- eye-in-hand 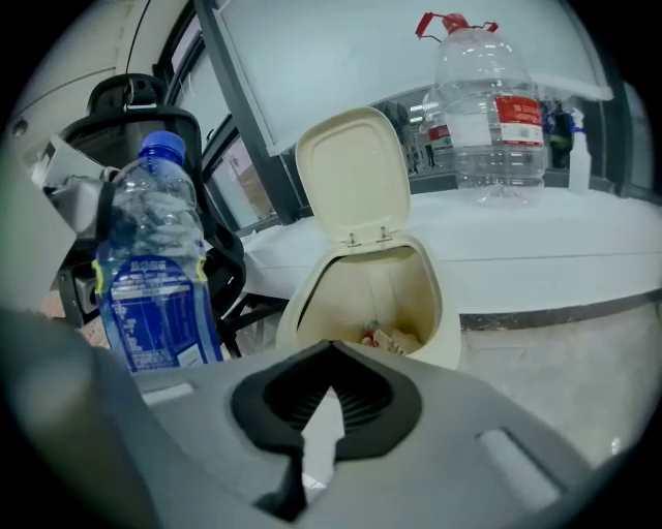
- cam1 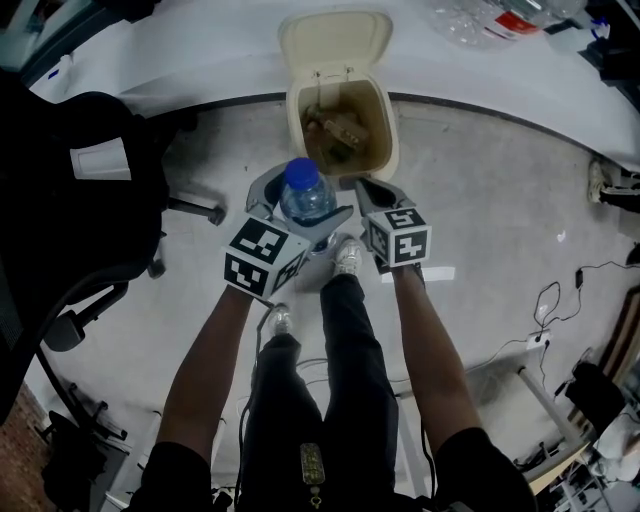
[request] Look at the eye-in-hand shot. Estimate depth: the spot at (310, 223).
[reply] Looking through the camera, the spot at (310, 223) is about 642 mm away.
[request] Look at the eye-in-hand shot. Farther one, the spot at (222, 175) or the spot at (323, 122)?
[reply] Given the spot at (222, 175) and the spot at (323, 122), the farther one from the lens is the spot at (222, 175).
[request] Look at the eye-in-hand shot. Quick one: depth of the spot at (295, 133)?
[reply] The spot at (295, 133) appears at a camera distance of 596 mm.
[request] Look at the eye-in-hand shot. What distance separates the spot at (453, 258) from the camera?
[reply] The spot at (453, 258) appears at a camera distance of 305 mm.
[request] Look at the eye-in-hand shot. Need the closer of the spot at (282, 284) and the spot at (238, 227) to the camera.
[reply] In the comparison between the spot at (282, 284) and the spot at (238, 227), the closer to the camera is the spot at (282, 284).
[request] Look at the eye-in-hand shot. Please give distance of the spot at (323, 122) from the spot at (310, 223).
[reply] The distance from the spot at (323, 122) to the spot at (310, 223) is 443 mm.
